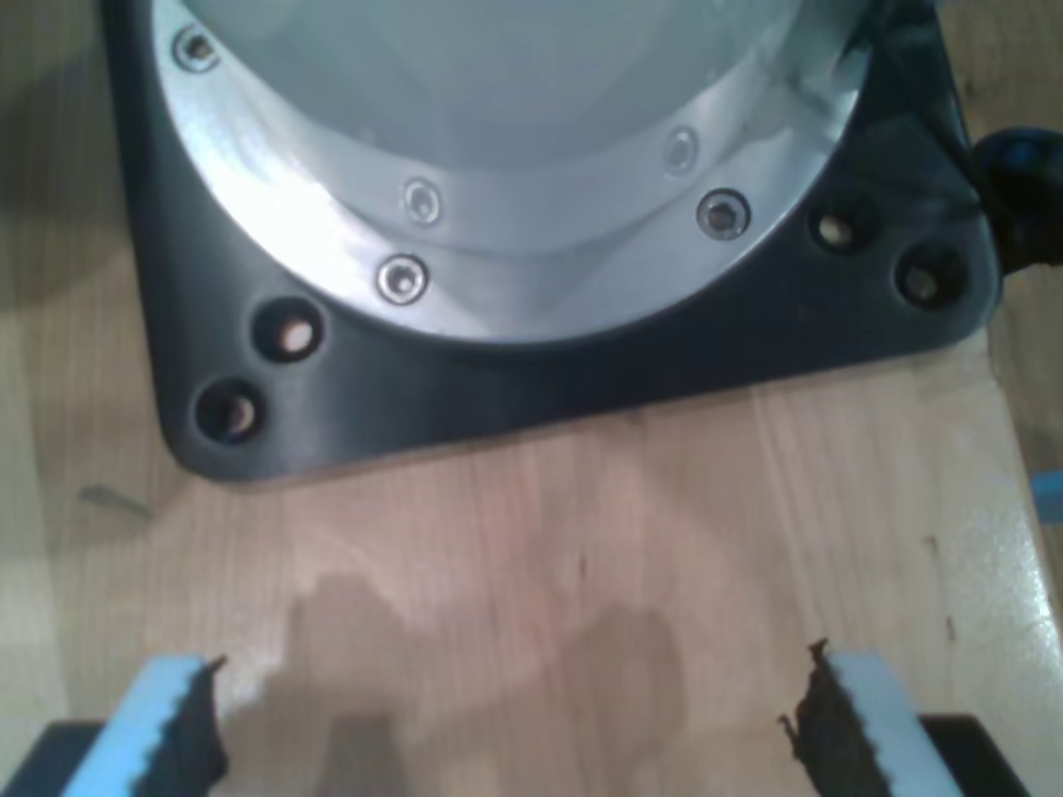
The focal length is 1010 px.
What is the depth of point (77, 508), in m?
0.181
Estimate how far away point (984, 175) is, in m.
0.173
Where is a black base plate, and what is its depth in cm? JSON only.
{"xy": [803, 308], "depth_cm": 17.3}
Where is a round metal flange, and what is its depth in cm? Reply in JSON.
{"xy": [577, 248], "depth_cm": 13.7}
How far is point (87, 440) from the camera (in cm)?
18.2
